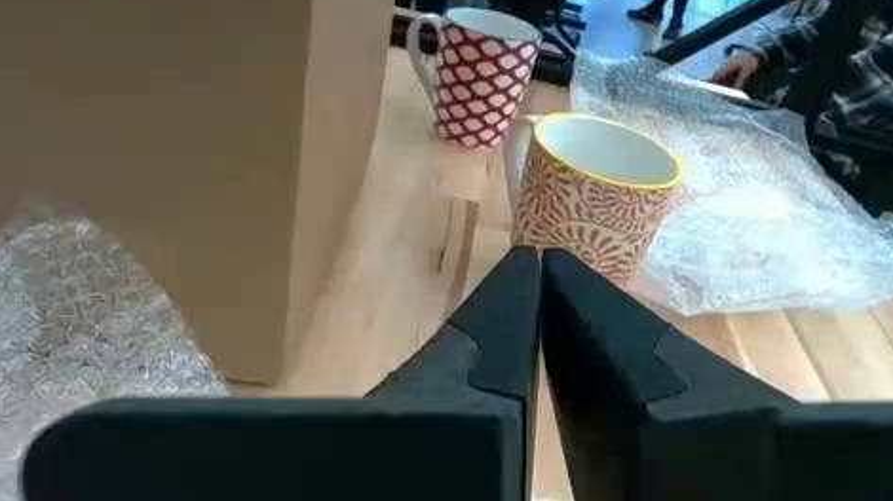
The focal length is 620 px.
### Which direction and how far sideways to align the fingertips with the bubble-wrap sheet @ 59,334?
15.6 cm to the left.

### How far should the end effector advance along its axis to be level with the mug @ 477,80?
39.2 cm.

### I need to line up with the mug @ 477,80. How far sideways?
2.1 cm to the left.

### Based on the hand-eye camera, up or down to aim at the bubble-wrap sheet @ 59,334?
Down.

### What advance is still needed to bring the fingertips level with the bubble-wrap sheet @ 59,334?
7.8 cm.

